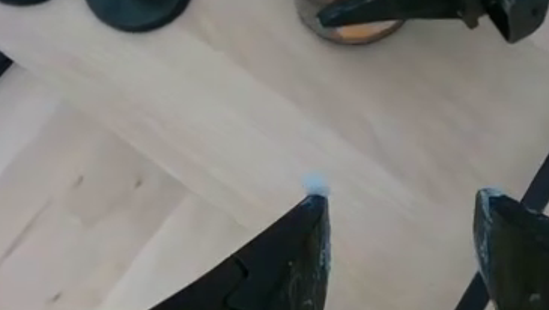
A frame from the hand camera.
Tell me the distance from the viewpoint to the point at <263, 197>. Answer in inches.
11.3 in

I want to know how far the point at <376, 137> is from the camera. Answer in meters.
0.284 m

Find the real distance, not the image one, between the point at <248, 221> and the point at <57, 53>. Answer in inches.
6.2 in

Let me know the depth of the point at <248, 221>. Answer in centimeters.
28.6 cm

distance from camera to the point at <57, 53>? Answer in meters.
0.317 m

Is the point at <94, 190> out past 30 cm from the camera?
Yes

